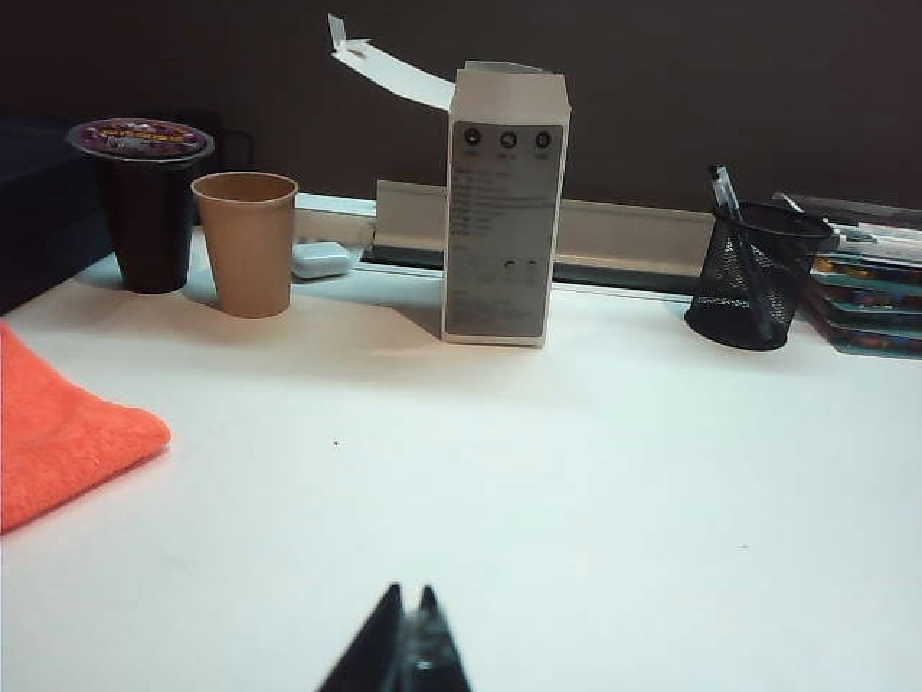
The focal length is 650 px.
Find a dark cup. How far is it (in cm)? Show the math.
Position in the image: (144, 201)
Edge pixels: (116, 259), (146, 119)
Apparent size = sqrt((146 - 116)**2 + (259 - 119)**2) = 143 px
Real size ~ 10.8 cm
Distance from the camera = focal length * real size / apparent size = 650 * 10.8 / 143 = 49.1 cm
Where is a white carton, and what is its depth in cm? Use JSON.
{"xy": [500, 201], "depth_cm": 44.2}
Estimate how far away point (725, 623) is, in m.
0.289
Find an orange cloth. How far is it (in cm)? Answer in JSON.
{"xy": [58, 431], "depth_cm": 34.0}
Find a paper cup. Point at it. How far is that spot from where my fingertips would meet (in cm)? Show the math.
Where the fingertips would meet: at (409, 610), depth ~ 9.5 cm
Paper cup: at (248, 242), depth ~ 46.6 cm
Ahead = object depth - fingertip depth = 46.6 - 9.5 = 37.1 cm
Right of the fingertips ~ -15.0 cm
Down from the fingertips ~ -11.2 cm
Distance = sqrt(ahead**2 + right**2 + down**2) = sqrt(37.1**2 + (-15.0)**2 + (-11.2)**2) = 41.6 cm
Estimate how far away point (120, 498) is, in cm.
32.2
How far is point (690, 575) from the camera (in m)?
0.311
